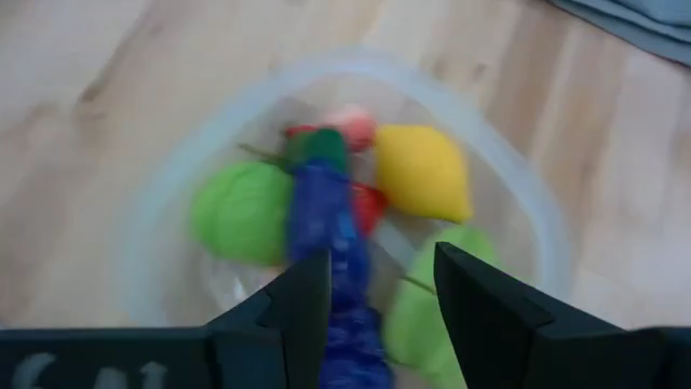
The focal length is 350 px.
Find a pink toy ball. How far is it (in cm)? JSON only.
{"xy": [351, 119], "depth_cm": 17.9}
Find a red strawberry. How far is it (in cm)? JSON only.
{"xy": [370, 203], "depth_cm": 16.8}
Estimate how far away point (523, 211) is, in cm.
20.9
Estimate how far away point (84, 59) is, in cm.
21.0
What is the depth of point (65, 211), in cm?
18.6
